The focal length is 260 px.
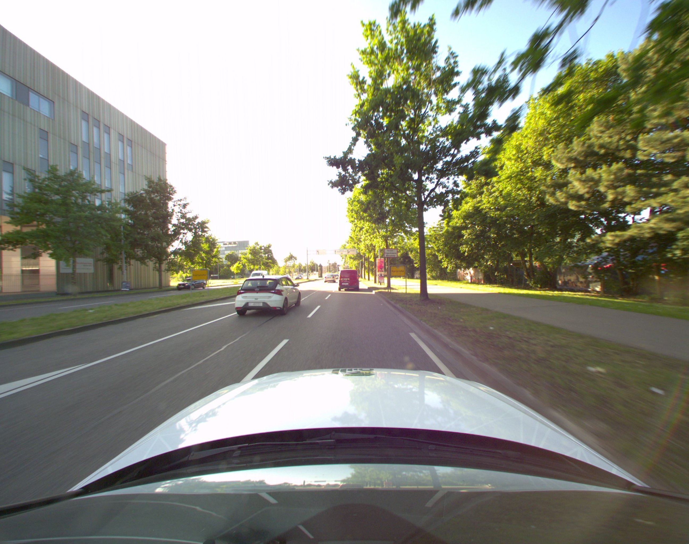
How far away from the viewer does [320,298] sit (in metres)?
15.2

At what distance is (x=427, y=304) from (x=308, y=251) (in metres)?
47.5

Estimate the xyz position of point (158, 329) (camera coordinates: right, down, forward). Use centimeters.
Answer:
(-528, 160, 711)

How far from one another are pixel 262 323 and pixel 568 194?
15.1m

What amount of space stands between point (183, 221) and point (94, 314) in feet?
84.2

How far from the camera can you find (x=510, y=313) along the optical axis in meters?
7.70

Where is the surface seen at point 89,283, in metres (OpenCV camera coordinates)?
(-29.63, 1.50, 29.40)

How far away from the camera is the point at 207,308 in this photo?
1124cm

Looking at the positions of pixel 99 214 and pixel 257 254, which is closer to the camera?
pixel 99 214

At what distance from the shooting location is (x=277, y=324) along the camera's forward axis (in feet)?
25.8

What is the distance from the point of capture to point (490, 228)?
20.5m

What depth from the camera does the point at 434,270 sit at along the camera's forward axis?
44.1 meters

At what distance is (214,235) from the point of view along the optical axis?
137 feet

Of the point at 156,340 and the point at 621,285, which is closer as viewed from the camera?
the point at 156,340

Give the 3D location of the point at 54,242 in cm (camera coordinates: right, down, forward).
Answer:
(-2214, -205, 1935)

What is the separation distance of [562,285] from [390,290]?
43.9 ft

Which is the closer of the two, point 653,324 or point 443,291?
point 653,324

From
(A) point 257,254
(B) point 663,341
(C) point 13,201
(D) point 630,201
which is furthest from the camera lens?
(A) point 257,254

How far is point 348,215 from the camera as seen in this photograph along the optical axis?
20.0 metres

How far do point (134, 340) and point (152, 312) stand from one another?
4.23m

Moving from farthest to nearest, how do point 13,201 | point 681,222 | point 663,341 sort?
point 13,201 > point 681,222 > point 663,341

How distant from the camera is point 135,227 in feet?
91.3

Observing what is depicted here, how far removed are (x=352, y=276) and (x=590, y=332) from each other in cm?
1609
